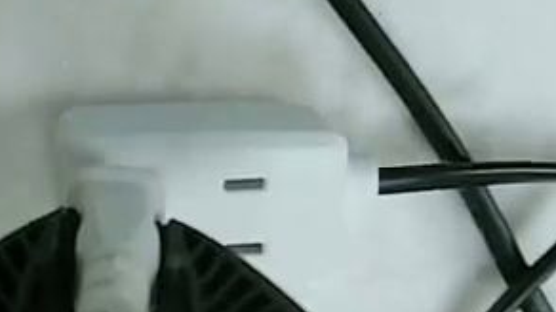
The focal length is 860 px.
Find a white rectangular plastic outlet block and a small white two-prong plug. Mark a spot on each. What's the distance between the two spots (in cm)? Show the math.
White rectangular plastic outlet block: pixel (202, 143), depth ≈ 14.7 cm
Small white two-prong plug: pixel (111, 286), depth ≈ 12.1 cm
Gap across the image ≈ 2.5 cm
Depth gap = 14.7 - 12.1 = 2.6 cm
Straight-line distance = √(gap across the image² + depth gap²) = √(2.5² + 2.6²) = 3.6 cm
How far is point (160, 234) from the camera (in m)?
0.134
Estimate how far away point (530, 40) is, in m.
0.163
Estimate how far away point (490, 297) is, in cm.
17.0
